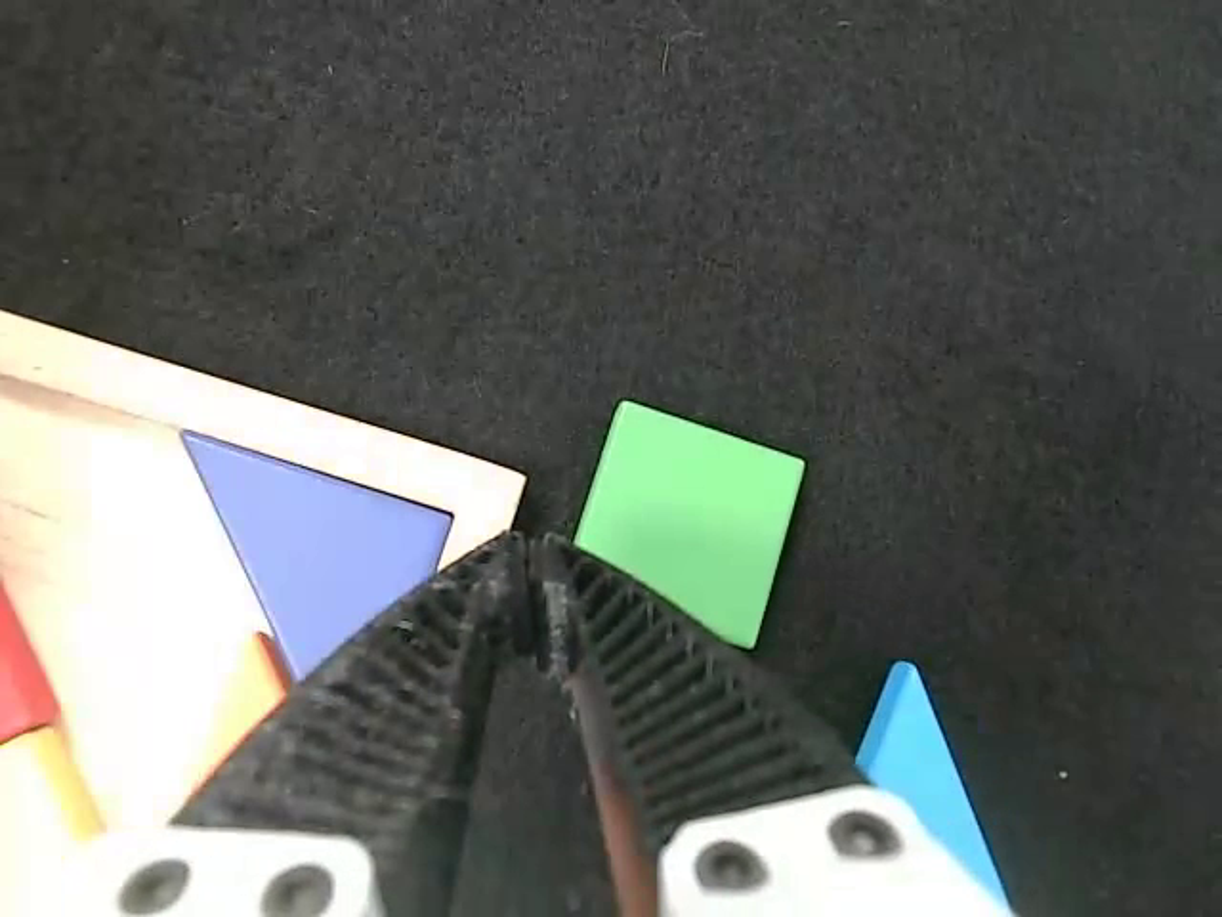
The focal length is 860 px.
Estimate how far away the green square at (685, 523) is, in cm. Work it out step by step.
True span ≈ 3.5 cm
Opposite edges: (590, 492), (777, 554)
Span in the image = √((777 - 590)² + (554 - 492)²) = 197 px
Distance from the camera = focal length × true span / span in the image = 860 × 3.5 / 197 = 15.3 cm
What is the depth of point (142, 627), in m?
0.148
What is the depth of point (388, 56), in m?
0.168
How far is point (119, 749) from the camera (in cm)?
14.5
